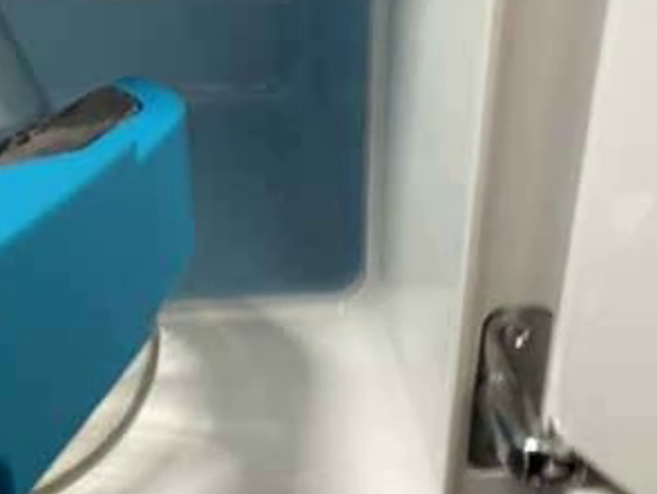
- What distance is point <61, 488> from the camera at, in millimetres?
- Approximately 189 millimetres.
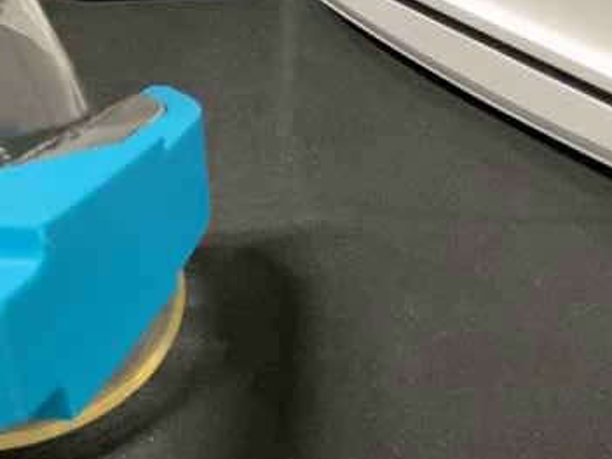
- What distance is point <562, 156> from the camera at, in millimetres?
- Approximately 261 millimetres.
